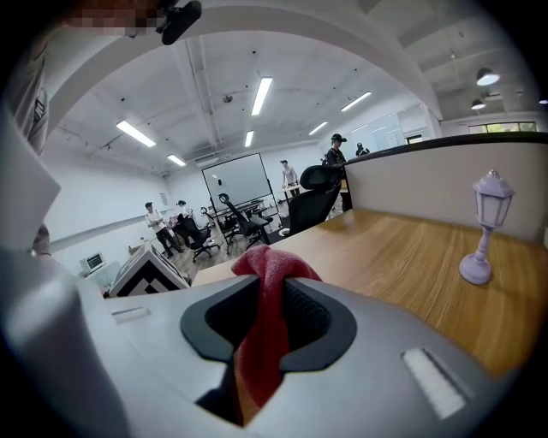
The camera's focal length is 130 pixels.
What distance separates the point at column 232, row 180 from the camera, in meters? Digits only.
2.485

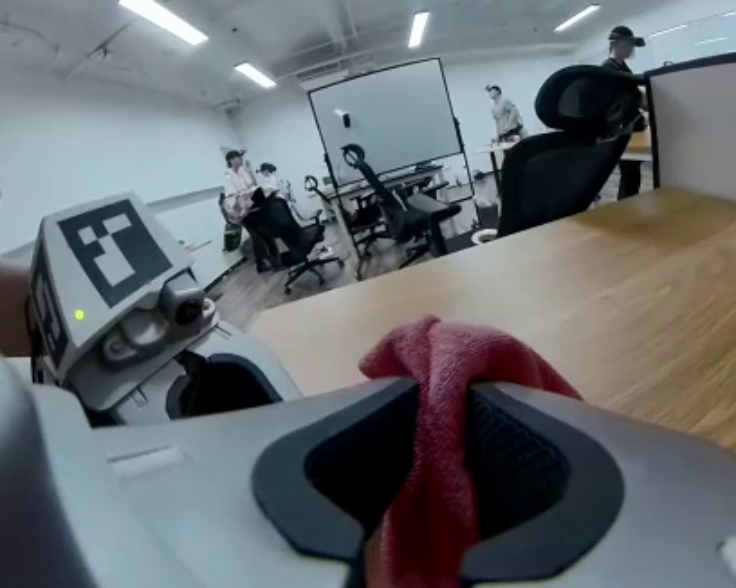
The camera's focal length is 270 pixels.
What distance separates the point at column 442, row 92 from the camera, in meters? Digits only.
1.941

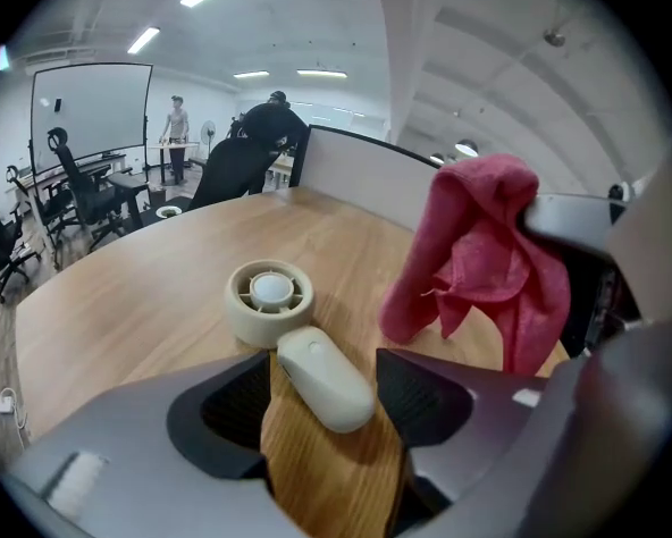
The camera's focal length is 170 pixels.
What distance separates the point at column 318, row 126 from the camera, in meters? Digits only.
0.539

